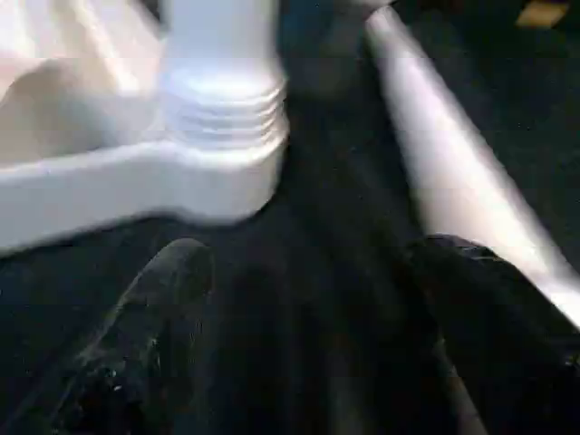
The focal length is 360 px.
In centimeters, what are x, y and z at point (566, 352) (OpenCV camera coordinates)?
(4.3, 2.0, 5.5)

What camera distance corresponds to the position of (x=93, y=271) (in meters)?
0.15

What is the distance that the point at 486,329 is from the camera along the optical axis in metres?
0.07

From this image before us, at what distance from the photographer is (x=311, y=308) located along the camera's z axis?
0.15 m

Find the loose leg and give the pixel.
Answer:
[444,163]

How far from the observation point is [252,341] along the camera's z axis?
0.14 meters

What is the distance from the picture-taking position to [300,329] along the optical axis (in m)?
0.14

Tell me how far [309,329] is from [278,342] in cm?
1.4

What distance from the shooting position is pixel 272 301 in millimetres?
152

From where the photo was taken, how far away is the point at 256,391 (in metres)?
0.13

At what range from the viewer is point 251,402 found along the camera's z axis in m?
0.12

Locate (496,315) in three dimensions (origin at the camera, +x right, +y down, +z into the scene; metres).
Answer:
(0.038, 0.018, 0.065)
